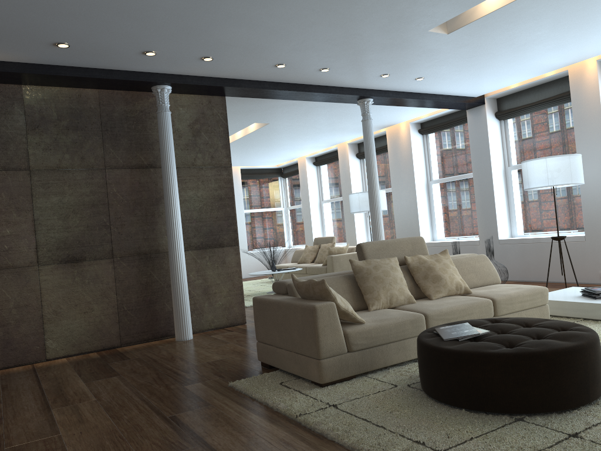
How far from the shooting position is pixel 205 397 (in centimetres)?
364

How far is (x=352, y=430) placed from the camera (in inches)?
108

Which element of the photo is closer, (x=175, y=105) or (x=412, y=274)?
(x=412, y=274)

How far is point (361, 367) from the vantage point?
12.2ft

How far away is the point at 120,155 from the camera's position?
19.4ft

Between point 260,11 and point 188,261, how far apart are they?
3066 mm

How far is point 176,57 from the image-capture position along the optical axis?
17.5 feet

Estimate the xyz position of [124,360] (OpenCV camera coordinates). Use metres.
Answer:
(-1.73, 1.33, 5.12)

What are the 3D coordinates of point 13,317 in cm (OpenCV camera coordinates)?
(-292, 94, 529)

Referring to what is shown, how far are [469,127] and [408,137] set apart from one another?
151cm

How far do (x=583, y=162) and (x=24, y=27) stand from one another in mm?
6860

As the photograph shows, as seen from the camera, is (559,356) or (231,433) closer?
(559,356)

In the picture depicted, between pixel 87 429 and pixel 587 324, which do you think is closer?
pixel 87 429

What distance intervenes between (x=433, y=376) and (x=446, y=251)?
2.15m

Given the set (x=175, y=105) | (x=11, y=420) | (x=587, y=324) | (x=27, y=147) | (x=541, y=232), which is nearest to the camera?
(x=11, y=420)

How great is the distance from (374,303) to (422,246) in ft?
3.40

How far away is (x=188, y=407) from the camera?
11.4 feet

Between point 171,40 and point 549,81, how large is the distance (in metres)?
5.76

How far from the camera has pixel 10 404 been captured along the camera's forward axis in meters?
3.93

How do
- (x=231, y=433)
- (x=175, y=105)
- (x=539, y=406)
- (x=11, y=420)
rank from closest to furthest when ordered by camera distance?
(x=539, y=406), (x=231, y=433), (x=11, y=420), (x=175, y=105)

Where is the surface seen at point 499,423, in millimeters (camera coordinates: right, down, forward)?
(1021, 1015, 2667)

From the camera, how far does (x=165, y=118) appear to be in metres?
5.92

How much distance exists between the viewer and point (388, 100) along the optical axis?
7.60 metres
